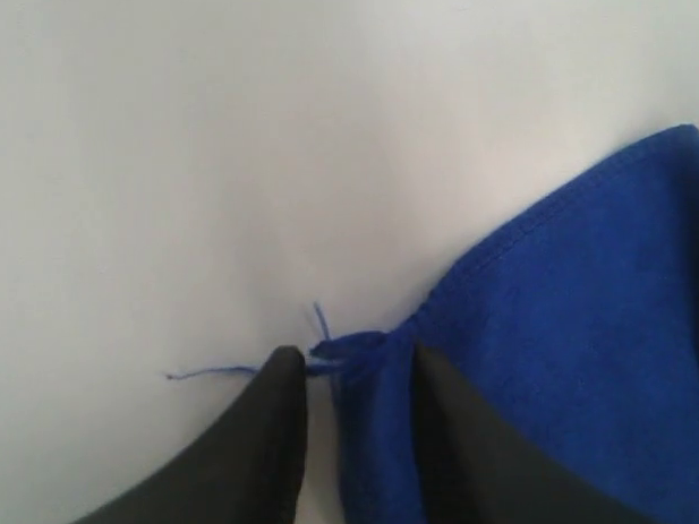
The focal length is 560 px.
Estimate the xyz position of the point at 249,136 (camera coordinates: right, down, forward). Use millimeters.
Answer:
(-24, -30, 131)

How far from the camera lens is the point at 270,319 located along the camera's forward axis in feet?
0.428

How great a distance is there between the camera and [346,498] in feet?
0.425

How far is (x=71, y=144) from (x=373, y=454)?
94 mm

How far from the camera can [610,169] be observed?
175 mm

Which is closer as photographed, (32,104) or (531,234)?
(32,104)

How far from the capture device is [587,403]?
0.155 metres

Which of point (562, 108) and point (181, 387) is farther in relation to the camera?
point (562, 108)

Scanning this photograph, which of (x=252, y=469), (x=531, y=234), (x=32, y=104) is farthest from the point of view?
(x=531, y=234)

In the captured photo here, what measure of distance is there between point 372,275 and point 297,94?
1.93 inches

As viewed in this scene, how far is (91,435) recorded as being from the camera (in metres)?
0.117

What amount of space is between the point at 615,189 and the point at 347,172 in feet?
0.296

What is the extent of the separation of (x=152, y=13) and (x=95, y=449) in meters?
0.095

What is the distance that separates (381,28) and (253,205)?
62 millimetres

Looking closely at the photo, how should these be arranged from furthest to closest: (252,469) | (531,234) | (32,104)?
1. (531,234)
2. (32,104)
3. (252,469)

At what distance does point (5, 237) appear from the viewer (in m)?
0.110

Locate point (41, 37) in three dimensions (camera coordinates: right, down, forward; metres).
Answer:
(-0.064, -0.047, 0.115)

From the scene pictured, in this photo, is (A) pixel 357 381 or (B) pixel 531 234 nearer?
(A) pixel 357 381

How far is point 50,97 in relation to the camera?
0.115m

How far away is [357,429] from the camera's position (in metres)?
0.130

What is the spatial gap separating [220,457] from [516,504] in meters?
0.038

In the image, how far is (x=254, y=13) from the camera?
13.5 centimetres

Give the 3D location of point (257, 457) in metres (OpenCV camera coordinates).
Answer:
(-0.012, 0.026, 0.077)
